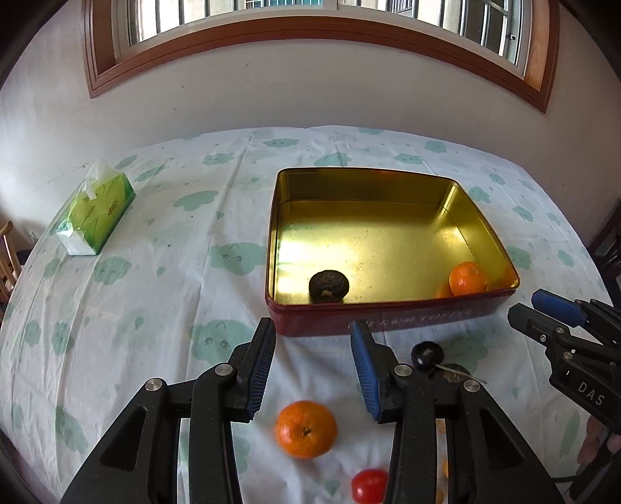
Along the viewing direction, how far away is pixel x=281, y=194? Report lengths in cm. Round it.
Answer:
The depth is 27 cm.
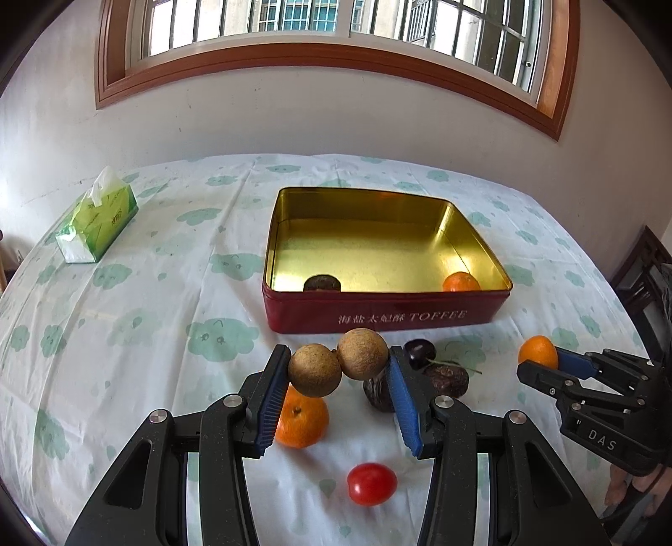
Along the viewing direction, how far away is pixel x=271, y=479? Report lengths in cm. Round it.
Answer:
The depth is 13 cm.
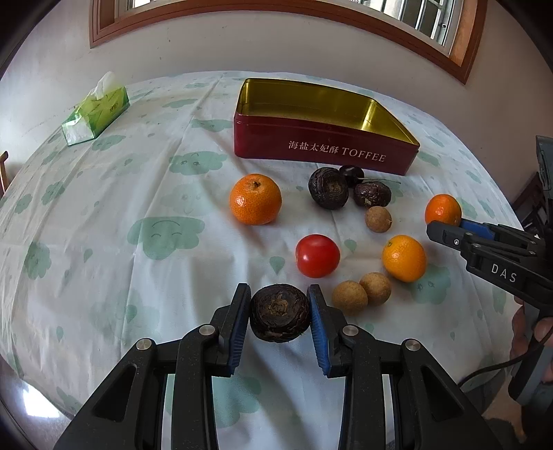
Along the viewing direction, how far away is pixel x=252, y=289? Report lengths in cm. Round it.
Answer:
The depth is 14 cm.
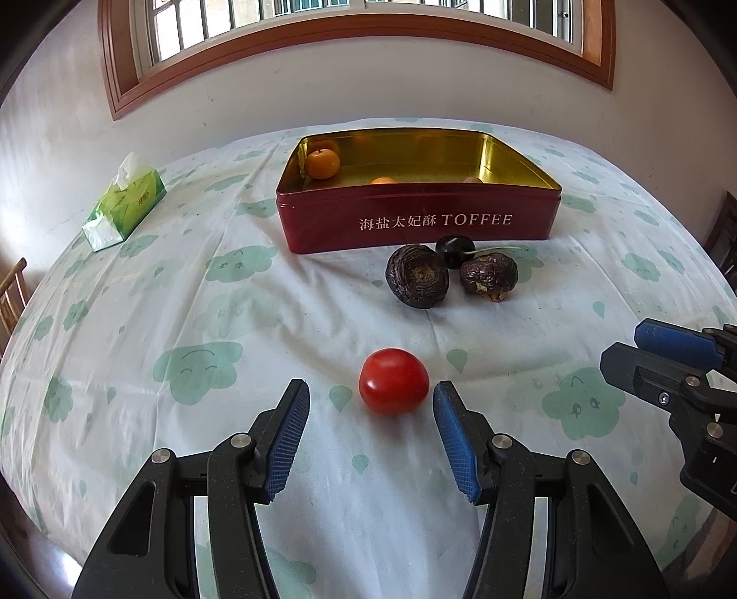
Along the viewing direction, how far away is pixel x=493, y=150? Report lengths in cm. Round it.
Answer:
The depth is 29 cm.
